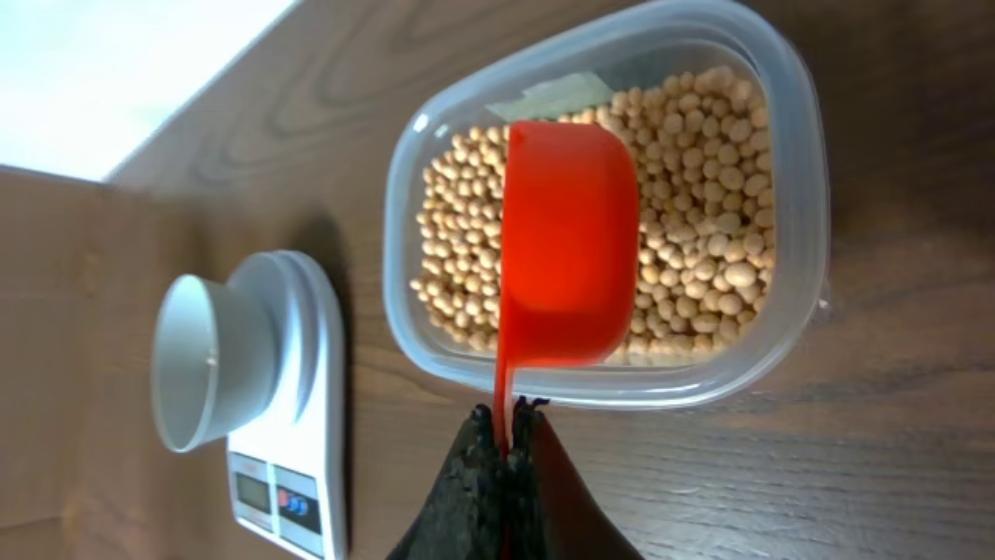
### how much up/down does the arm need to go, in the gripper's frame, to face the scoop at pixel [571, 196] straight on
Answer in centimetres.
4.3cm up

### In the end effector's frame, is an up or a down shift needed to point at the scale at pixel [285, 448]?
down

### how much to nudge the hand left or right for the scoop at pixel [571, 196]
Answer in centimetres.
1.6cm right

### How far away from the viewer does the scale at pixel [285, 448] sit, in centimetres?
36.6cm

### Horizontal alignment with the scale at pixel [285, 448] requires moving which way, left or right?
left

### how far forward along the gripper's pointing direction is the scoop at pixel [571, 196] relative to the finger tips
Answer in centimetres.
2.8cm

